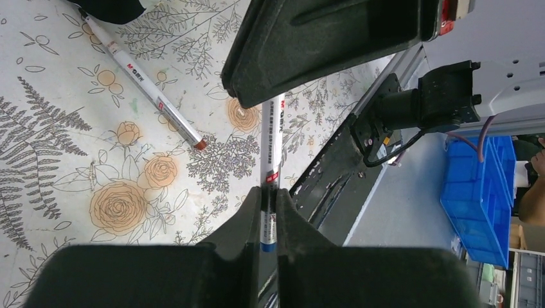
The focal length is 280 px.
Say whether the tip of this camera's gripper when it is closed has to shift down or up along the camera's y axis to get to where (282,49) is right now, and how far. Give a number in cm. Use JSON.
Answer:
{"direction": "up", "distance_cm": 6.1}

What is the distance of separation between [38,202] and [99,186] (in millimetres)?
35

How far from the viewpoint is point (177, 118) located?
23.6 centimetres

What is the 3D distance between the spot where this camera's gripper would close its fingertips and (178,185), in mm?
123

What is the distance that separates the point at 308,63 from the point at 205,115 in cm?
16.9

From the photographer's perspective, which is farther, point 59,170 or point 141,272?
point 59,170

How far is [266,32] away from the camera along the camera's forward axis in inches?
4.02

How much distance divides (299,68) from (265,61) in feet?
0.051

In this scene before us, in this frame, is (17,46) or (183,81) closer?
(17,46)

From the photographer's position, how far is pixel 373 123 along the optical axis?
1.475 feet

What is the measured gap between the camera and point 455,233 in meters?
0.745

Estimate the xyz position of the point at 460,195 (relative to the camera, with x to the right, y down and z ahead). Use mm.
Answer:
(438, 92, 643)

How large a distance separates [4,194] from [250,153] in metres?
0.192

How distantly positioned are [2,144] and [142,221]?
100mm

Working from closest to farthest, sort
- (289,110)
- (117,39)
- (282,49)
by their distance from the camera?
(282,49), (117,39), (289,110)

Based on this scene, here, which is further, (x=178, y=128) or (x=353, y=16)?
(x=178, y=128)

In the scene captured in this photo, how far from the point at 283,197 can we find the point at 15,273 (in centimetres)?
17.8

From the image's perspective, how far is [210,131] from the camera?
0.266 metres

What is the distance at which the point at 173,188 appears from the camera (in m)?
0.239

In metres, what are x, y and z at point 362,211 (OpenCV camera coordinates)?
(0.140, 0.087, 0.435)

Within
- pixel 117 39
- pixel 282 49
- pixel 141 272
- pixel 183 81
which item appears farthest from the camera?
pixel 183 81

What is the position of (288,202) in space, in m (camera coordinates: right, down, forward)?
(0.006, 0.020, 0.118)

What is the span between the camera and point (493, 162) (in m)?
0.732

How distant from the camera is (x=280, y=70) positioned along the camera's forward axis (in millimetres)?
111

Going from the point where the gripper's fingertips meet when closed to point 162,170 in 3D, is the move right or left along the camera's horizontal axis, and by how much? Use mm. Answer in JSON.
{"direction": "left", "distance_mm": 91}

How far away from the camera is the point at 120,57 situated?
0.687 ft

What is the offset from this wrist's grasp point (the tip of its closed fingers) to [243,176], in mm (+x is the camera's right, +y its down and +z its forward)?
(-28, 1, 140)
